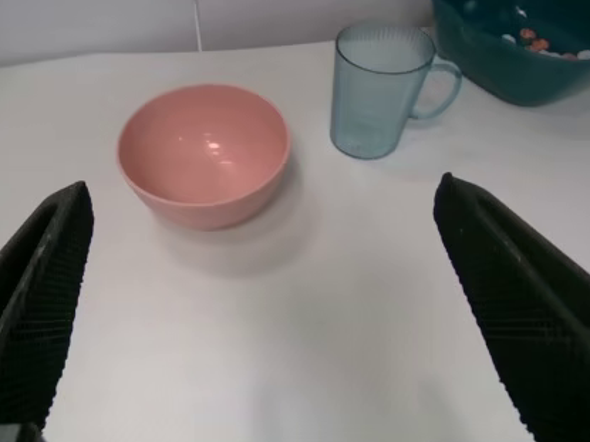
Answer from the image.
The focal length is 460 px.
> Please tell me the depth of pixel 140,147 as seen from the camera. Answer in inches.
15.8 inches
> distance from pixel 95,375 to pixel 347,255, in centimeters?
22.6 centimeters
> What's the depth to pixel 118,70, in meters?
0.557 meters
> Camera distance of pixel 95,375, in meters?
0.328 meters
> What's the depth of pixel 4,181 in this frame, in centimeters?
43.8 centimeters
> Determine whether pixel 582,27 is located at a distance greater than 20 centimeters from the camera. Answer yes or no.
yes
